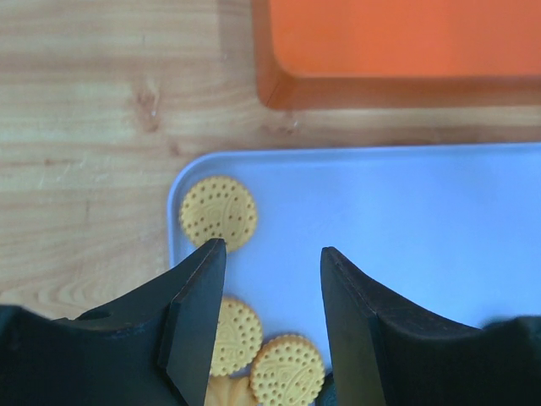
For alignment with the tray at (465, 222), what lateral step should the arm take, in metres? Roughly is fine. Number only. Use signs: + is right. +0.14
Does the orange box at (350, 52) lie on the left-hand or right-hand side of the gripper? right
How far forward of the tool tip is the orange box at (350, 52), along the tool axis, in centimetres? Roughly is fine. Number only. 9
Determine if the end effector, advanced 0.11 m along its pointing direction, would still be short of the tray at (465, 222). Nope
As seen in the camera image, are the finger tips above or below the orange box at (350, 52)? Below
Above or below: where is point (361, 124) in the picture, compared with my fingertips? Above
